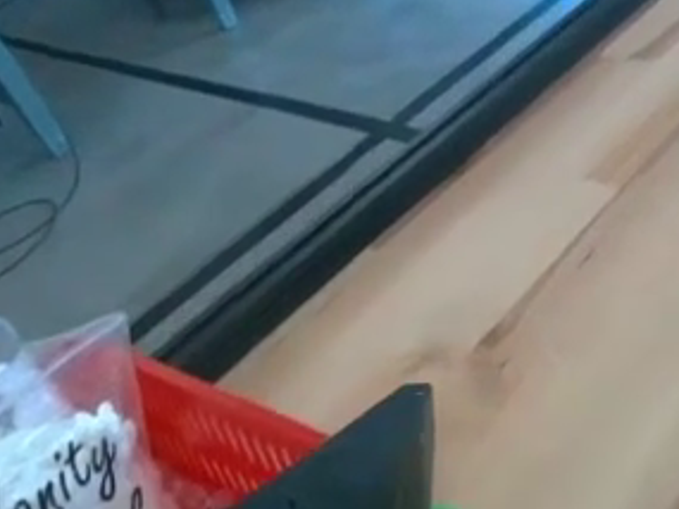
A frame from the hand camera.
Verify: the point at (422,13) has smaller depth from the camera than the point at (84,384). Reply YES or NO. NO
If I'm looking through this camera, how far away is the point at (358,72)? 2.74m
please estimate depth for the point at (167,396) 0.28m
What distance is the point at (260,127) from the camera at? 2.65m
